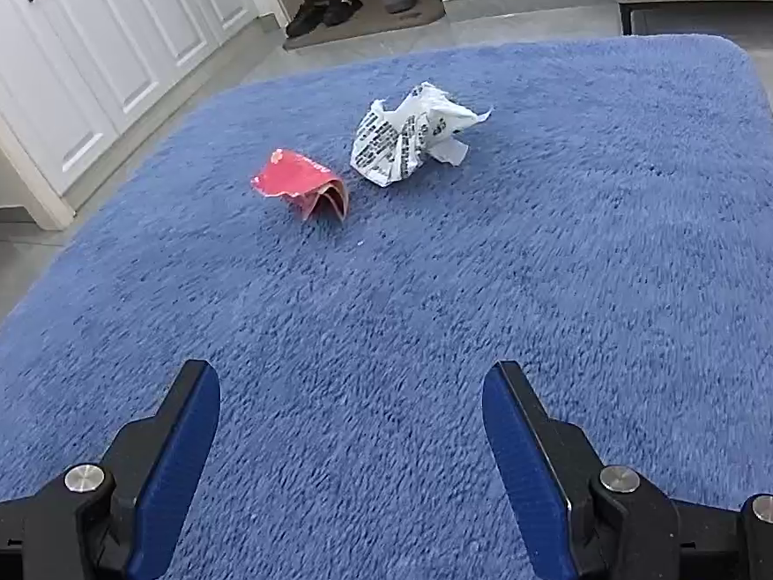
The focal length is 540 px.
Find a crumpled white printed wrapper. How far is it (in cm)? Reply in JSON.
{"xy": [409, 136], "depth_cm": 33.1}
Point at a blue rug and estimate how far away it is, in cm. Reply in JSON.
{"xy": [559, 267], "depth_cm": 25.4}
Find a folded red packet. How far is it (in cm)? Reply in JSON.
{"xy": [304, 183], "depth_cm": 34.2}
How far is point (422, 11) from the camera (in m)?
2.01
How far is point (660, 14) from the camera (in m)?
1.34
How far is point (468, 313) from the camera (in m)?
0.26
